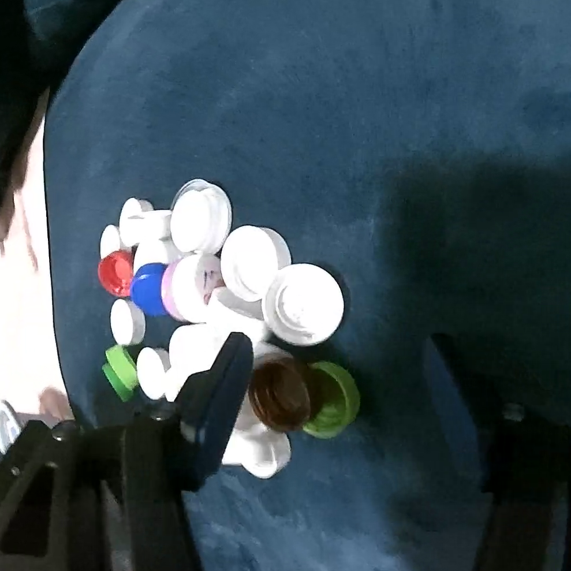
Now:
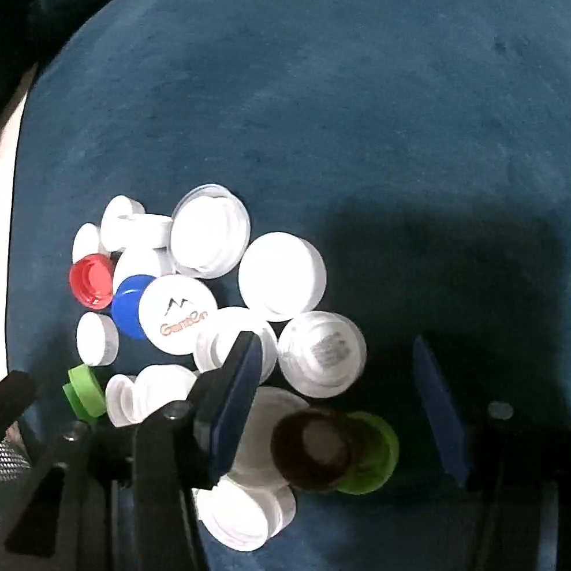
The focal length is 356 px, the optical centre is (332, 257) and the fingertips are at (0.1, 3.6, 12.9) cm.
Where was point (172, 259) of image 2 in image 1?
[174, 246]
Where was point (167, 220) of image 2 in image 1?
[168, 214]
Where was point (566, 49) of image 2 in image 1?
out of view
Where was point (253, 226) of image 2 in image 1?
[233, 209]
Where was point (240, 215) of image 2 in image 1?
[221, 201]
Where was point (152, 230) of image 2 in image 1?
[157, 225]
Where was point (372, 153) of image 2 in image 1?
[320, 133]
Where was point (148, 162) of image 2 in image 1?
[152, 165]
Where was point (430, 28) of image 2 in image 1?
[369, 2]
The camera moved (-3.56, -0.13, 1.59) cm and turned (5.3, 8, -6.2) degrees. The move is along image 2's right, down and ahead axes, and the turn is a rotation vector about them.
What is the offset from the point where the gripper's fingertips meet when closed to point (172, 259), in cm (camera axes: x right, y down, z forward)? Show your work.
In image 1: (174, 246)
Lens distortion: large, but it has little effect on this depth
Corrected for the turn = (174, 246) rotated by (-5.3, -8, 6.2) degrees = (111, 258)
Parallax in x = 111 - 172 = -61 px
Pixels from centre = 111 - 332 = -221 px
Depth = (focal length * move right - pixels from centre * move ahead) / parallax = (356 * (-3.56) - (-221) * 1.59) / (-61) = (-1267.36 - (-351.39)) / (-61) = -915.97 / (-61) = 15.0 cm
Right of the camera ~ -7.3 cm
Down from the camera ~ 0.1 cm
Offset = (right, down, depth) - fingertips = (-7.3, 0.1, 15.0) - (0.1, 3.6, 12.9) = (-7.4, -3.5, 2.1) cm
Between the fingers? no
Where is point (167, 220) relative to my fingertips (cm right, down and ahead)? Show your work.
In image 1: (168, 214)
Lens distortion: too large to triangulate
Depth ~ 14.8 cm
Right of the camera ~ -7.4 cm
Down from the camera ~ -1.6 cm
Offset = (right, down, depth) - fingertips = (-7.4, -1.6, 14.8) - (0.1, 3.6, 12.9) = (-7.5, -5.2, 1.9) cm
Between the fingers? no
